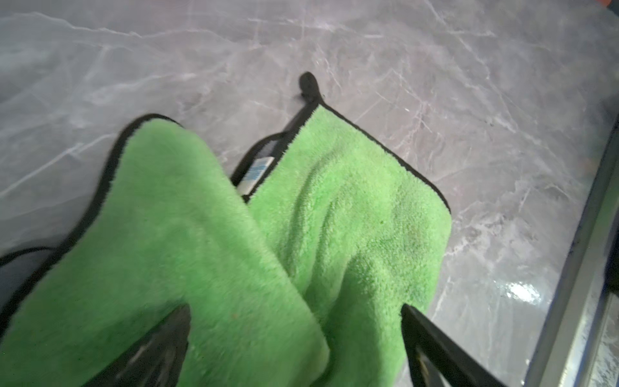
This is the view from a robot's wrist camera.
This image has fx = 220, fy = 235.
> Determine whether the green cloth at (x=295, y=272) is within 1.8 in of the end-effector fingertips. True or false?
True
